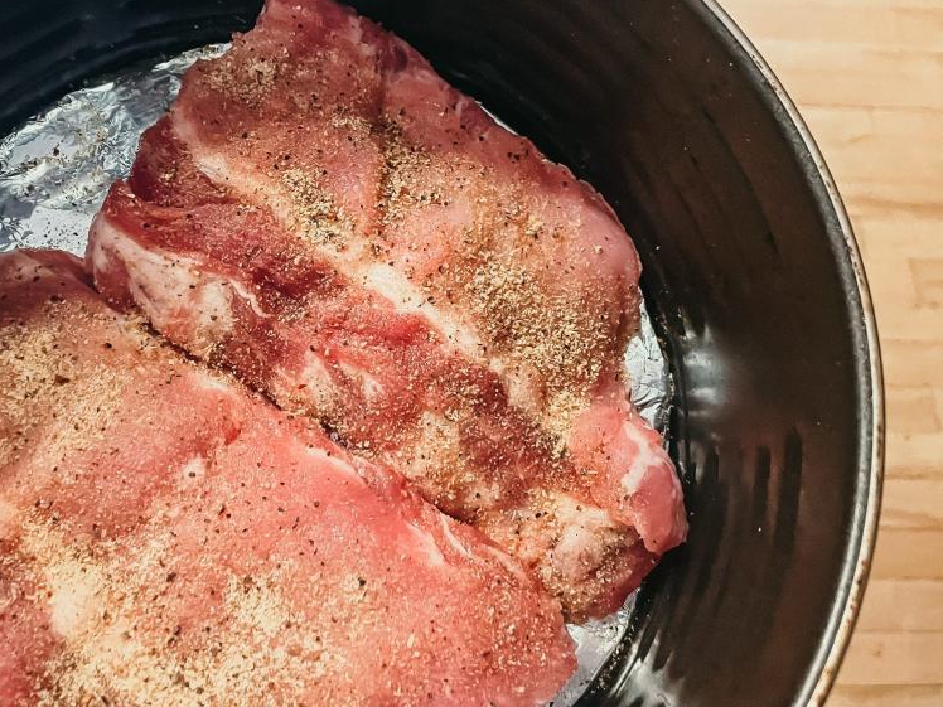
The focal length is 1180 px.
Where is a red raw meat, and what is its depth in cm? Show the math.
Position in the image: (405, 287)
Edges: (183, 81), (672, 545)
Size in the image = sqrt((672 - 183)^2 + (545 - 81)^2) = 674 px
Physical size: about 16.5 cm
Depth = focal length * physical size / size in the image = 1180 * 16.5 / 674 = 28.9 cm
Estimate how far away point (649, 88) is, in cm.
30.0
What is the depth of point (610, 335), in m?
0.30
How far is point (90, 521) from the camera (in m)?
0.27
